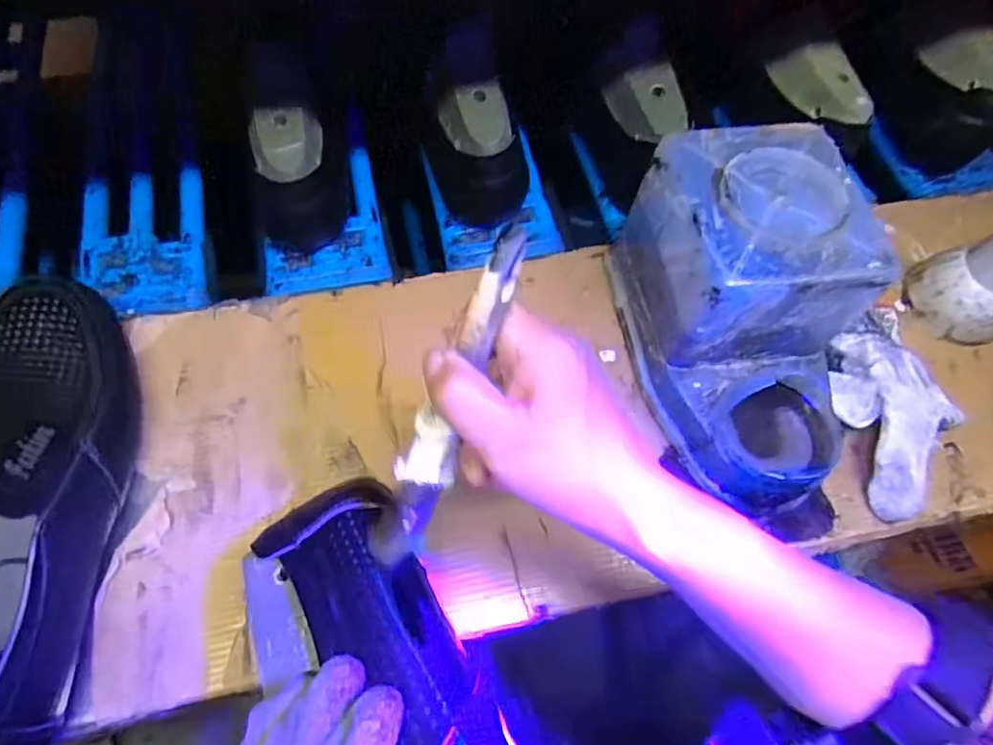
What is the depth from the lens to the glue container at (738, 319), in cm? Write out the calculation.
Opposite edges: (754, 125), (754, 514)
Actual span across the view ~ 22.6 cm
Span in the image = 514 - 125 = 389 px
Focal length ~ 590 px
Distance from the camera = focal length * actual span / span in the image = 590 * 22.6 / 389 = 34.3 cm
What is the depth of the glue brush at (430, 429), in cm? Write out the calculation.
Opposite edges: (525, 237), (384, 566)
Actual span across the view ~ 14.9 cm
Span in the image = sqrt((525 - 384)**2 + (566 - 237)**2) = 358 px
Distance from the camera = focal length * actual span / span in the image = 590 * 14.9 / 358 = 24.6 cm
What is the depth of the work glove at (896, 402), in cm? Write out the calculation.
Opposite edges: (858, 321), (926, 506)
Actual span across the view ~ 12.4 cm
Span in the image = sqrt((926 - 858)**2 + (506 - 321)**2) = 197 px
Distance from the camera = focal length * actual span / span in the image = 590 * 12.4 / 197 = 37.1 cm
